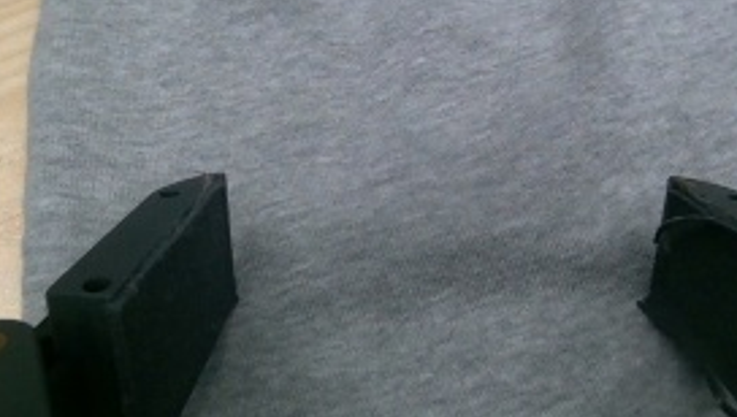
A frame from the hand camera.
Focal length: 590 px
Which is closer: the spot at pixel 464,44, the spot at pixel 188,250? The spot at pixel 188,250 is the nearer one.
Report the depth value at the spot at pixel 434,282. 3.9 in, roughly.
Tell me how far into the scene the spot at pixel 318,180 sits, measured from the camera. About 4.3 in.
What depth would a depth sensor at the camera report for the spot at pixel 654,353? It's about 3.3 in away.
depth of the spot at pixel 258,301 3.7 in.
The spot at pixel 52,199 — depth? 3.8 in or so.
